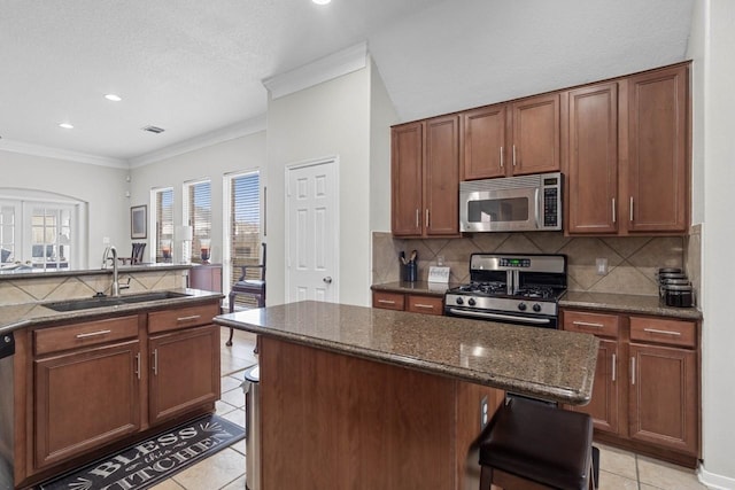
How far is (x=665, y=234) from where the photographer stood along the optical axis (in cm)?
249

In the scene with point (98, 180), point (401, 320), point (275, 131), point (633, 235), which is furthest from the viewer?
point (98, 180)

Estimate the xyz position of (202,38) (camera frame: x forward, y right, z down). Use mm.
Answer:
(3229, -1447, -1815)

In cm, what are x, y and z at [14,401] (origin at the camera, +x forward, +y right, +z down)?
(190, -183, 81)

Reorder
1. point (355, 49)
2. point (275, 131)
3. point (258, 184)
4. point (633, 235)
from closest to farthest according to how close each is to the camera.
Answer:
point (633, 235)
point (355, 49)
point (275, 131)
point (258, 184)

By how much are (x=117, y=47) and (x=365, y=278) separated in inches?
123

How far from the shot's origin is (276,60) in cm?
360

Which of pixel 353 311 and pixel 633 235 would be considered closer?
pixel 353 311

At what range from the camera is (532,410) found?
1377mm

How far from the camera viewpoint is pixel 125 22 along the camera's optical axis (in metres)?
3.00

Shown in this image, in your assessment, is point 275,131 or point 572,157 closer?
point 572,157

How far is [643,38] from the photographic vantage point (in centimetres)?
250

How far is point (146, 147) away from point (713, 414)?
8.24m

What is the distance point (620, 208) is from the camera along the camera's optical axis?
2600 mm

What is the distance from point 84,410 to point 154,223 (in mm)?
6010

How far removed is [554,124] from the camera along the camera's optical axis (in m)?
2.85

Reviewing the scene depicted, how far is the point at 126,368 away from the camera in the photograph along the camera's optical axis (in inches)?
91.2

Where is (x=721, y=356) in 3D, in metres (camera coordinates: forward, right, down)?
(1.97, 1.90, 0.60)

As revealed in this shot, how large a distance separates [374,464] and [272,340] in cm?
66

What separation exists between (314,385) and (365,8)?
8.96 ft

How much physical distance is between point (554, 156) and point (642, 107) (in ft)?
1.99

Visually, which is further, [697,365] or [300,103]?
[300,103]

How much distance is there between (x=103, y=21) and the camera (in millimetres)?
2994
